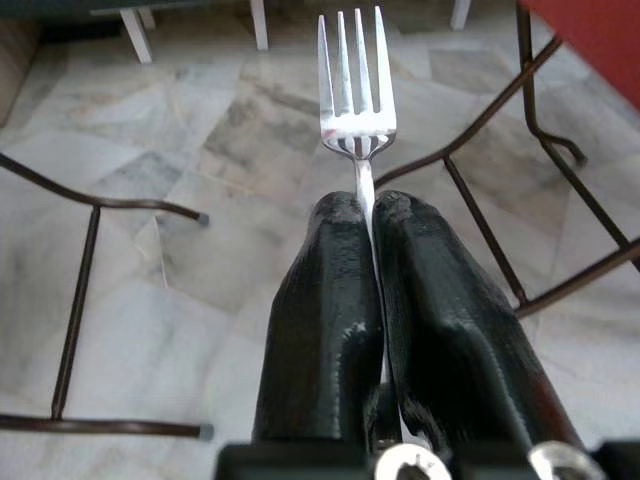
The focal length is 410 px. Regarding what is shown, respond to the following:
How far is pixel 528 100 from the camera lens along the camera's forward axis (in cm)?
79.1

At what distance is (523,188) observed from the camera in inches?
40.71

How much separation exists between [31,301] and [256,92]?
2.825 feet

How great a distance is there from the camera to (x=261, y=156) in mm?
1123

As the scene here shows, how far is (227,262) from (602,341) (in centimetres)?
80.6

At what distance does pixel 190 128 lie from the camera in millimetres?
1210

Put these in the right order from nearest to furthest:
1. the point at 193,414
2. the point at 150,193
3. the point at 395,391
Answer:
the point at 395,391, the point at 193,414, the point at 150,193

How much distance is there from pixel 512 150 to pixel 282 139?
0.657m

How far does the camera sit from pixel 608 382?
2.505 ft

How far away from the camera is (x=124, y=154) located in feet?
3.742

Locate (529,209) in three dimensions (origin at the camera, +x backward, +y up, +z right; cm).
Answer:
(-98.2, 5.8, 51.9)

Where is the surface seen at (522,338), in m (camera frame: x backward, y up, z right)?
(-0.067, -0.018, 0.034)

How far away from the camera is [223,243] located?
94.0cm

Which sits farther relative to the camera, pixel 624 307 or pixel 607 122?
pixel 607 122

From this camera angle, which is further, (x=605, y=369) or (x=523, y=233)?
(x=523, y=233)

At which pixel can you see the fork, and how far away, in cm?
[359, 125], 11.5 cm

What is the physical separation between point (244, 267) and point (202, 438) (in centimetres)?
34.9

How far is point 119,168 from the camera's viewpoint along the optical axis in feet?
3.613
